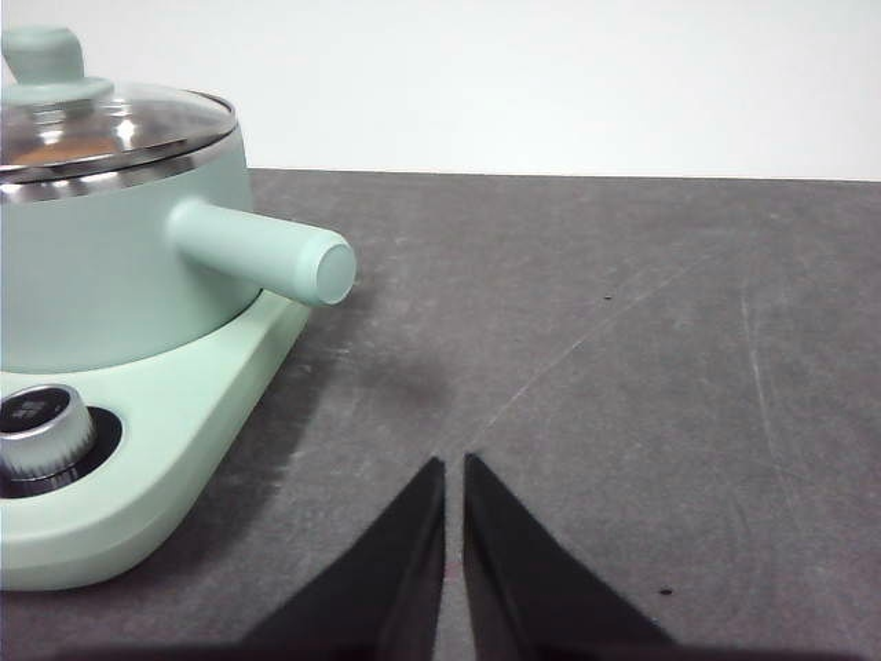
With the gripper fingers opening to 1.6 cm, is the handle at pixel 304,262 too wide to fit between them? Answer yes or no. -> yes
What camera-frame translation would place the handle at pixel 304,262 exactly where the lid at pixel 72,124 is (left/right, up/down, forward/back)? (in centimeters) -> 10.4 cm left, 6.1 cm up, 2.4 cm forward
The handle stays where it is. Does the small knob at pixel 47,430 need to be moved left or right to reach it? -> right
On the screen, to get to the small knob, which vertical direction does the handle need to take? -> down
